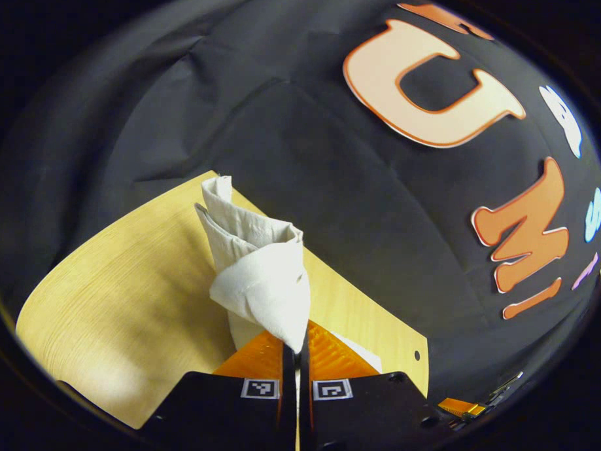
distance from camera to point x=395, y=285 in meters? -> 0.548 metres.
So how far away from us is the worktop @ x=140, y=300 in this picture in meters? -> 0.226 metres.
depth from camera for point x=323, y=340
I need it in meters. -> 0.105 metres.
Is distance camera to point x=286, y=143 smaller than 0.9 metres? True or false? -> True.
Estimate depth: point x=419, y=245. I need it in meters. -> 0.436 metres.
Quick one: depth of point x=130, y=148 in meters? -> 0.324 metres.
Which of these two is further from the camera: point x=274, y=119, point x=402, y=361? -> Point x=402, y=361.
